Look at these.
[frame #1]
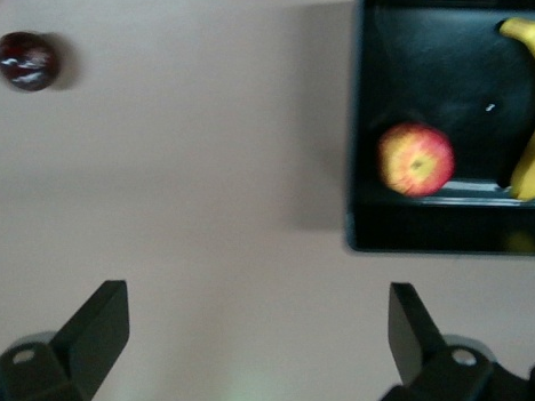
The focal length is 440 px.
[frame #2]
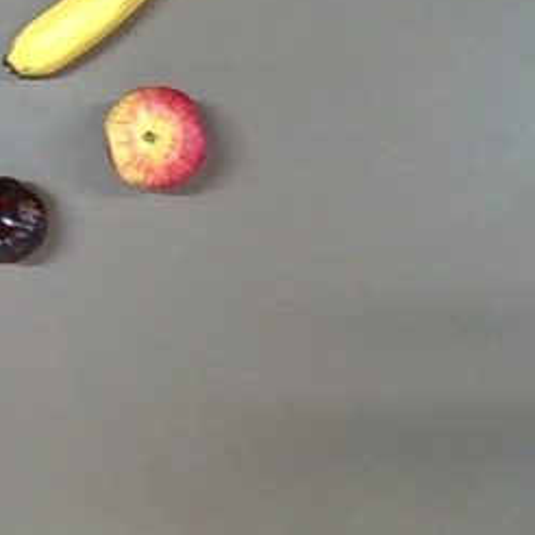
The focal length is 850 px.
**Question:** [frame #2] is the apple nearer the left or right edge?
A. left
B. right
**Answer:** A.

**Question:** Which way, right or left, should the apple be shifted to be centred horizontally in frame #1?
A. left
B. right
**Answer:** A.

